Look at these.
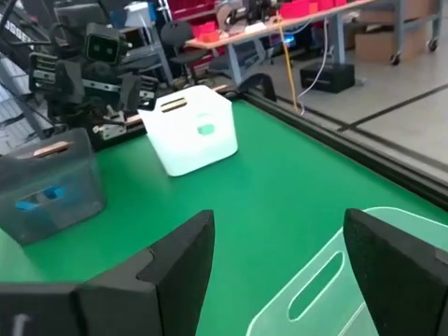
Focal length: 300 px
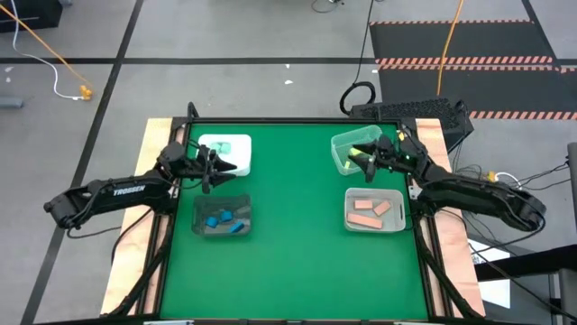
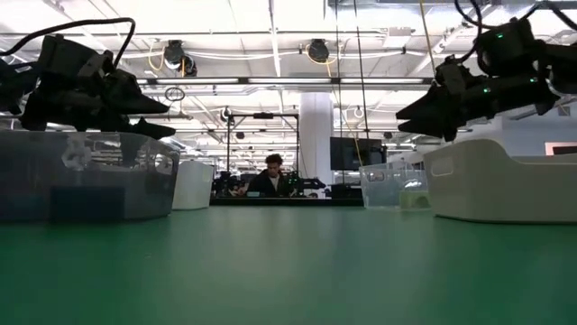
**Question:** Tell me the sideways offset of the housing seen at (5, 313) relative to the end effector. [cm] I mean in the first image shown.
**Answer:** left 3.9 centimeters

